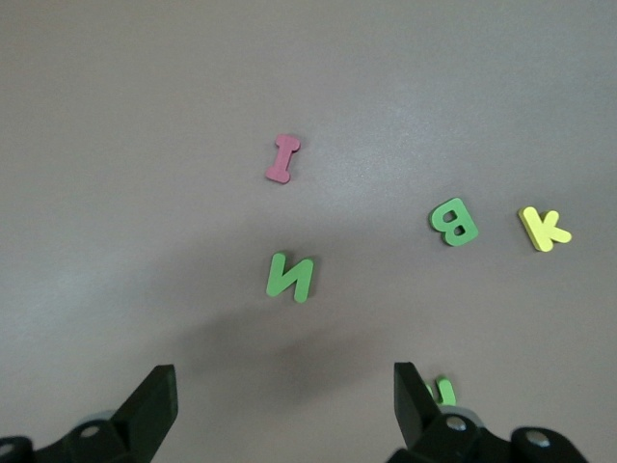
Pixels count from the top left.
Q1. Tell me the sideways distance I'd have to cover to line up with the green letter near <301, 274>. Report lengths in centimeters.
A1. 0.5 to the right

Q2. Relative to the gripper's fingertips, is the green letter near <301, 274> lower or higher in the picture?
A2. Higher.

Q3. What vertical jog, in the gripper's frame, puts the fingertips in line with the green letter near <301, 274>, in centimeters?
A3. 1.9 up

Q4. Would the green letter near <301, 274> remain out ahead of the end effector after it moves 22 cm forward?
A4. No.

